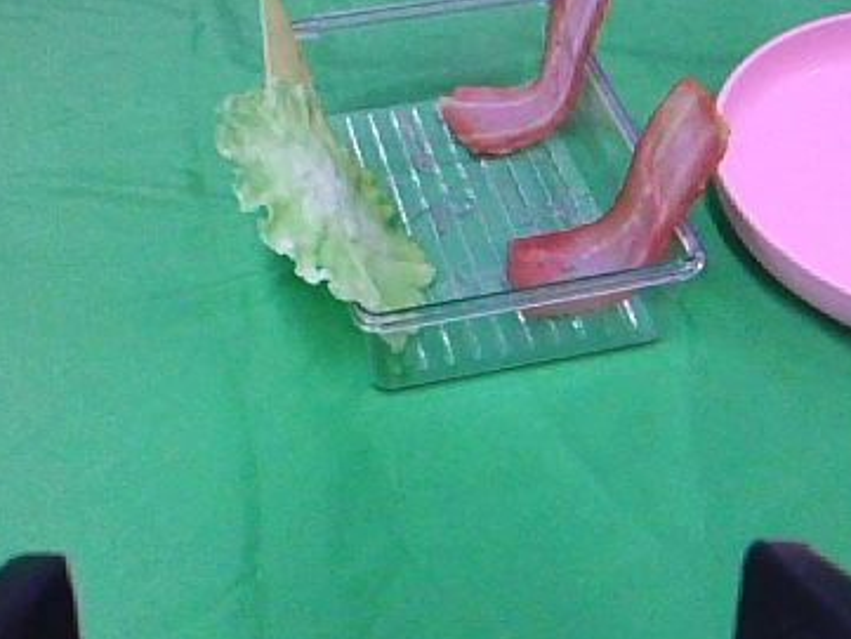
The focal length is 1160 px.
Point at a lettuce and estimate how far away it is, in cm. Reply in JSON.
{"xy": [328, 215], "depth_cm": 43.1}
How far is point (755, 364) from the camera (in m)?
0.459
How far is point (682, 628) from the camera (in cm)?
38.6
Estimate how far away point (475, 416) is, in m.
0.443
